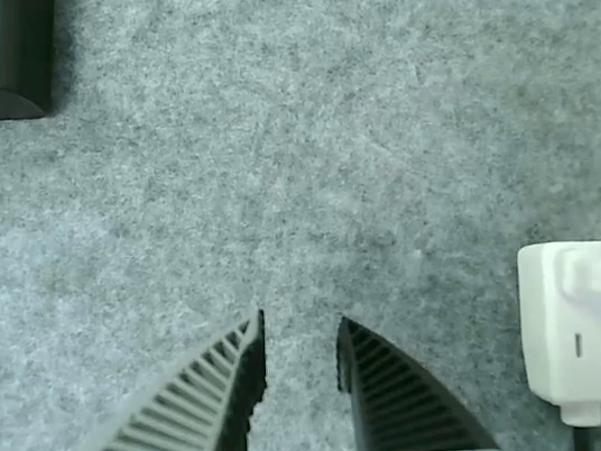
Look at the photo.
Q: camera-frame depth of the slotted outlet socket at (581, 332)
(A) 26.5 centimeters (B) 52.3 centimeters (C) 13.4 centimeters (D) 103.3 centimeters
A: (C)
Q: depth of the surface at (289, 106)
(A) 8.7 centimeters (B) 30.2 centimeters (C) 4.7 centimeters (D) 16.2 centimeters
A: (D)
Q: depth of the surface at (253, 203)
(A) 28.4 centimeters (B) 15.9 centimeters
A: (B)
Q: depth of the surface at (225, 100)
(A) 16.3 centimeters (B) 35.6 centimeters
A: (A)
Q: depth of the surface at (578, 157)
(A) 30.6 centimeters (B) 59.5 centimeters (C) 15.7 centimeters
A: (C)
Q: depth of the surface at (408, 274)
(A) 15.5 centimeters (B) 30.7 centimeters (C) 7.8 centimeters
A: (A)
